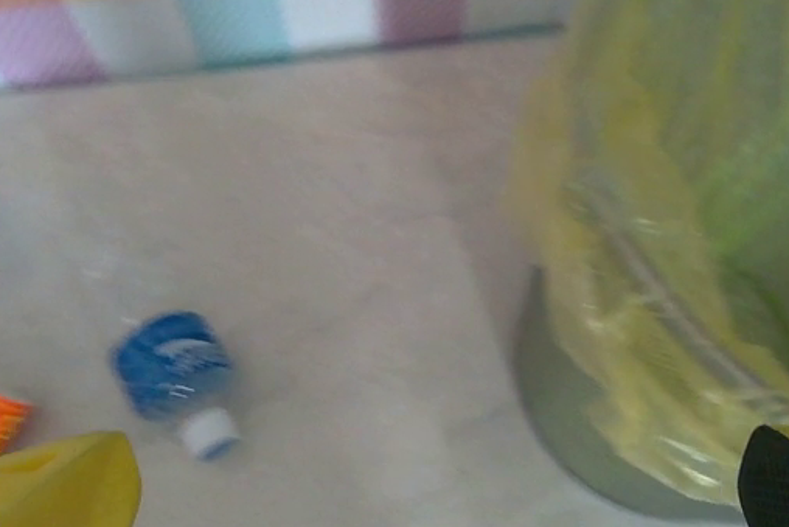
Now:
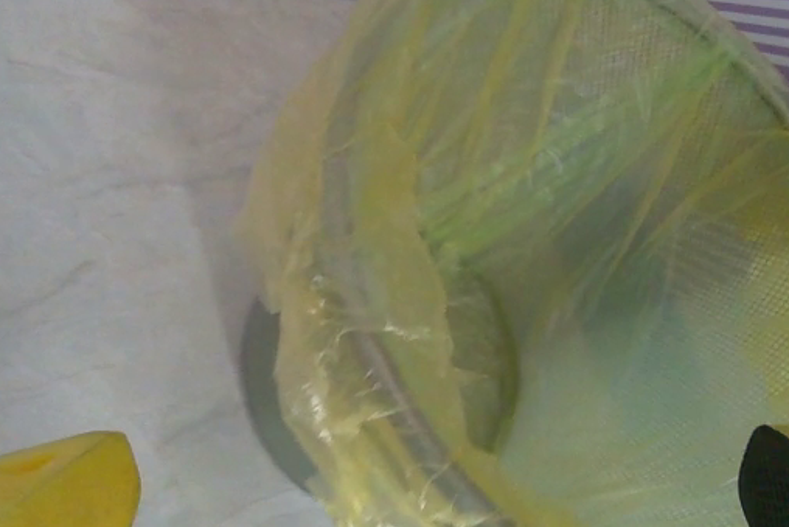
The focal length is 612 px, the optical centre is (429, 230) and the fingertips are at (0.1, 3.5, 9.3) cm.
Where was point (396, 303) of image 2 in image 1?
[645, 203]
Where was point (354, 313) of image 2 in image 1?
[607, 217]
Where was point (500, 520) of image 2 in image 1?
[773, 395]
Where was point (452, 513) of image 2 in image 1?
[722, 393]
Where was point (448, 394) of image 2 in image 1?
[707, 286]
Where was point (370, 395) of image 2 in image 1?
[629, 293]
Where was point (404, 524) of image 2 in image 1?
[683, 438]
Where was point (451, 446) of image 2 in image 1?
[715, 331]
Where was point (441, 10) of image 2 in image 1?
out of view
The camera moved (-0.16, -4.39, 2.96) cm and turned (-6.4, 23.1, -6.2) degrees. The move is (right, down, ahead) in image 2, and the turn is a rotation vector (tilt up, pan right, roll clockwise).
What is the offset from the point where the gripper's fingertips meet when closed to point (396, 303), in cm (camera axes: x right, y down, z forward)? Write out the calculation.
In image 1: (645, 203)
Lens distortion: small
Without the rotation = (645, 203) rotated by (6.4, -23.1, 6.2) degrees = (396, 146)
Shift in y = 146 − 303 = -157 px
Pixels from centre = 146 − 230 = -84 px
Depth = (focal length × move down − pixels from centre × move ahead) / shift = (612 × (-4.39) − (-84) × 2.96) / (-157) = (-2686.68 − (-248.64)) / (-157) = -2438.04 / (-157) = 15.5 cm
Right of the camera = (x − centre x) × depth / focal length = (396 − 429) × 15.5 / 612 = -0.8 cm
Down from the camera = (y − centre y) × depth / focal length = (303 − 230) × 15.5 / 612 = 1.8 cm
Offset = (right, down, depth) − fingertips = (-0.8, 1.8, 15.5) − (0.1, 3.5, 9.3) = (-0.9, -1.7, 6.2) cm
Between the fingers? no
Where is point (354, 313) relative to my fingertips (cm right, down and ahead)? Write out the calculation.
In image 1: (607, 217)
Lens distortion: small
Without the rotation = (607, 217) rotated by (6.4, -23.1, 6.2) degrees = (360, 155)
Shift in y = 155 − 313 = -158 px
Pixels from centre = 155 − 230 = -75 px
Depth = (focal length × move down − pixels from centre × move ahead) / shift = (612 × (-4.39) − (-75) × 2.96) / (-158) = (-2686.68 − (-222)) / (-158) = -2464.68 / (-158) = 15.6 cm
Right of the camera = (x − centre x) × depth / focal length = (354 − 429) × 15.6 / 612 = -1.9 cm
Down from the camera = (y − centre y) × depth / focal length = (313 − 230) × 15.6 / 612 = 2.1 cm
Offset = (right, down, depth) − fingertips = (-1.9, 2.1, 15.6) − (0.1, 3.5, 9.3) = (-2.0, -1.4, 6.3) cm
Between the fingers? no
